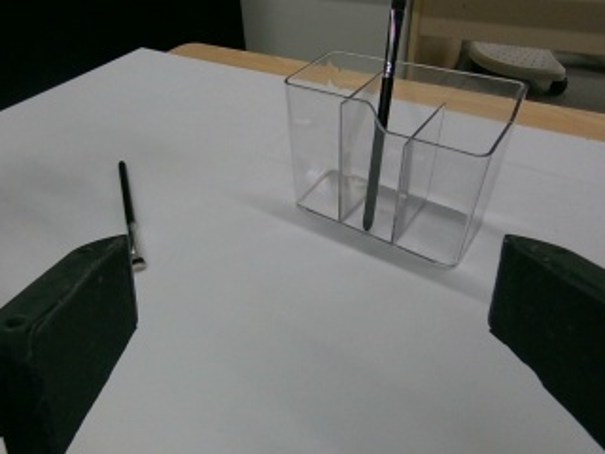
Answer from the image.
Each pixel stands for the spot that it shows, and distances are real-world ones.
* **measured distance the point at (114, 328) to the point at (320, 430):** 14.9cm
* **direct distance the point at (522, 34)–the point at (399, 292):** 132.3cm
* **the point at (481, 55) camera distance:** 172.5cm
